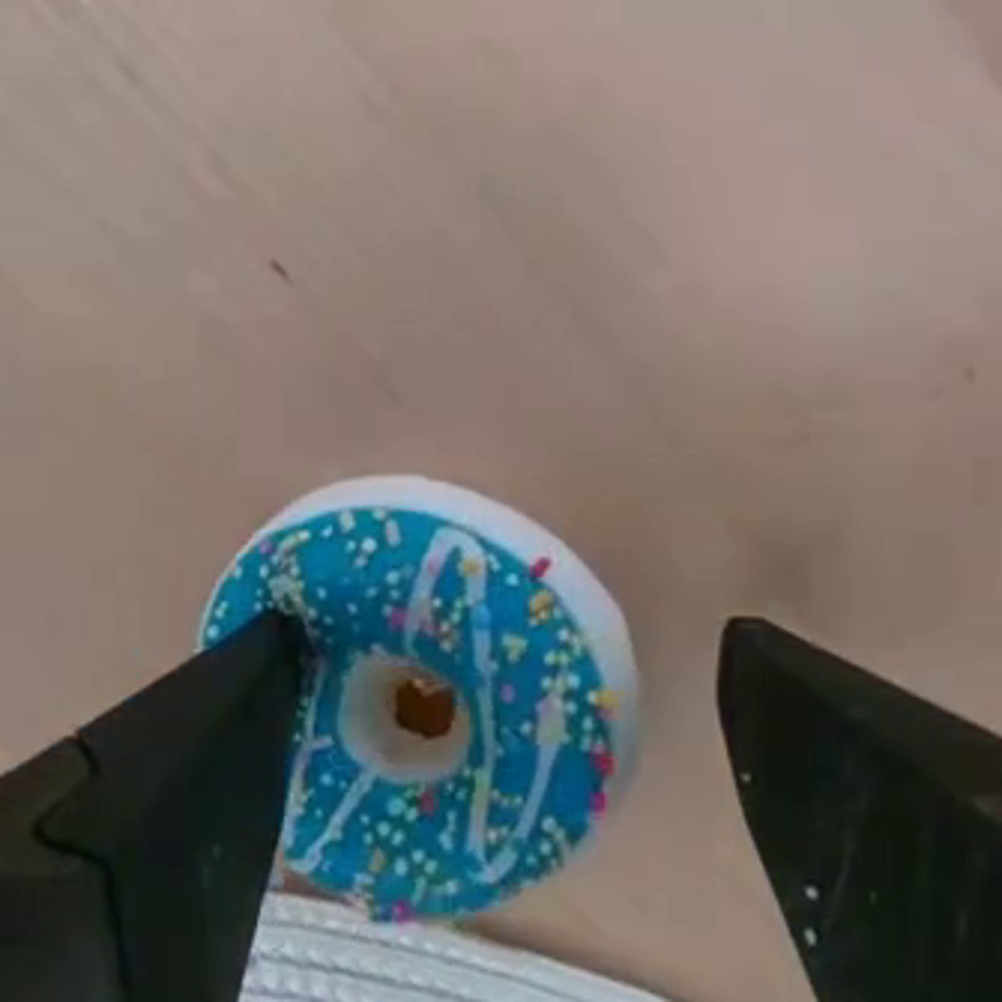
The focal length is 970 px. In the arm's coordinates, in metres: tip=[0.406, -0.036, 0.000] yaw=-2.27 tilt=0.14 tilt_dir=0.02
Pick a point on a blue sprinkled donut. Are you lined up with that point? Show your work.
Blue sprinkled donut: at (420, 701)
Going straight down, the gripper lands at: (516, 681)
Offset right in the image ≈ -0.011 m
Offset up in the image ≈ -0.001 m
Image right, in the arm's axes = (cos(yaw), sin(yaw)) = (cos(-2.27), sin(-2.27)) = (-0.644, -0.765)
Image up, in the arm's axes = (-sin(yaw), cos(yaw)) = (0.765, -0.644)
Move = offset right · image right + offset up · image up = -0.011 · (-0.644, -0.765) + (-0.001) · (0.765, -0.644) = (0.006, 0.009) m
Target = tip + move = (0.406, -0.036) + (0.006, 0.009) = (0.412, -0.027) m
Length of the move = √(0.006² + 0.009²) = 0.011 m
Lined up (within 0.02 m)? 0.011 < 0.02, so yes
